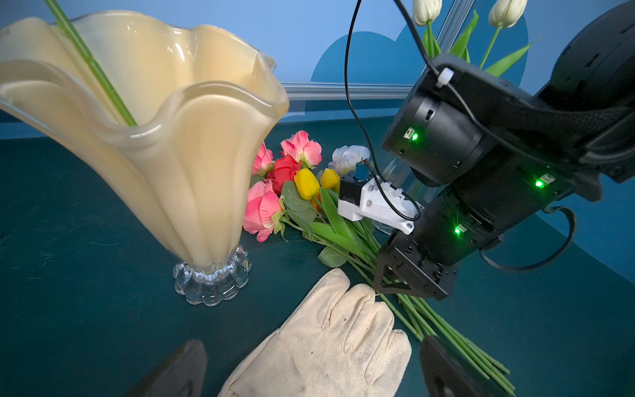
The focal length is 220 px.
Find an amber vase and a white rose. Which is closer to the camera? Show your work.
Amber vase: pixel (154, 154), depth ≈ 10.1 cm
White rose: pixel (347, 157), depth ≈ 41.1 cm
Comparison: 10.1 < 41.1
Closer to the camera: amber vase
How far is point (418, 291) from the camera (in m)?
0.22
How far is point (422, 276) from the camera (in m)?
0.20
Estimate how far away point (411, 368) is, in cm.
25.4
